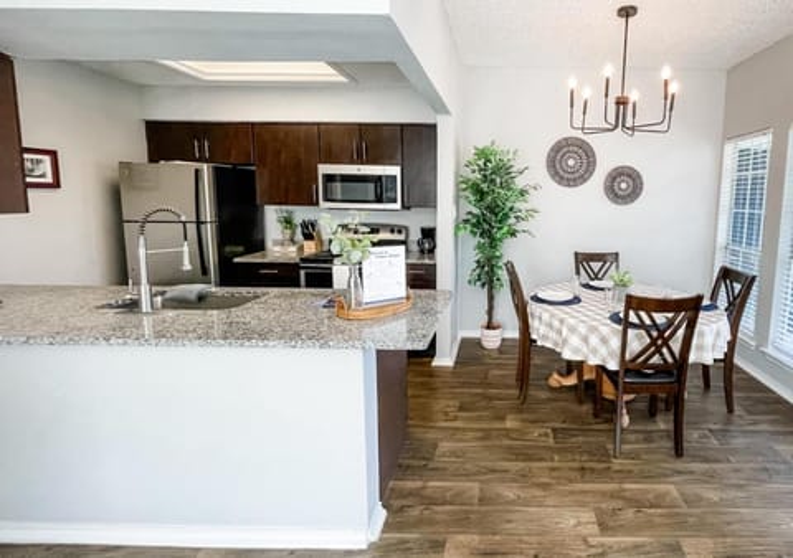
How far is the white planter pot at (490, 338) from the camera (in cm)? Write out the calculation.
Endpoints: (479, 337), (502, 337)
True span ~ 21.6 cm
Span in pixels = 502 - 479 = 23 px
Focal length ~ 510 px
Distance from the camera = focal length * true span / span in pixels = 510 * 21.6 / 23 = 479.0 cm
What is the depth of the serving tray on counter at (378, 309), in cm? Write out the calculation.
Endpoints: (334, 308), (411, 305)
True span ~ 33.4 cm
Span in pixels = sqrt((411 - 334)**2 + (308 - 305)**2) = 77 px
Distance from the camera = focal length * true span / span in pixels = 510 * 33.4 / 77 = 221.2 cm
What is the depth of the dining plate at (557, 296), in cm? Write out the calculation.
Endpoints: (535, 295), (574, 297)
True span ~ 26.6 cm
Span in pixels = sqrt((574 - 535)**2 + (297 - 295)**2) = 39 px
Distance from the camera = focal length * true span / span in pixels = 510 * 26.6 / 39 = 347.8 cm
